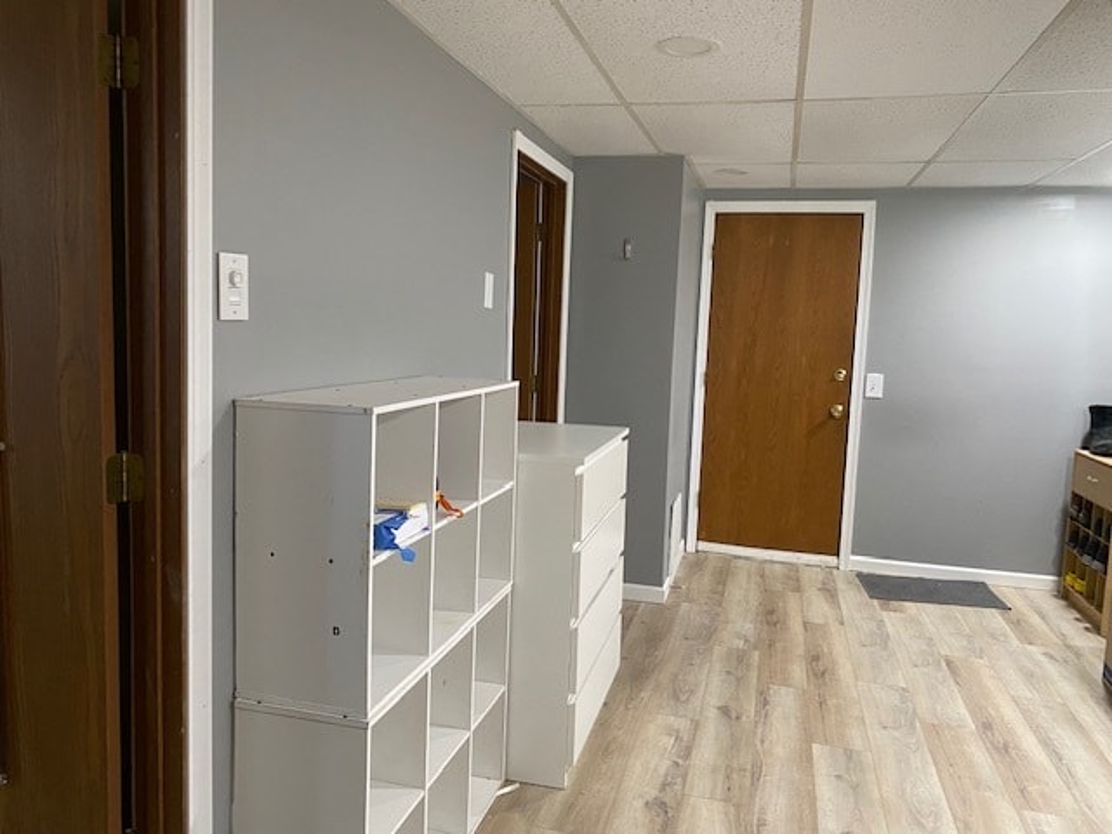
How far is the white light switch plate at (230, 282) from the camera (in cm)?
154.9
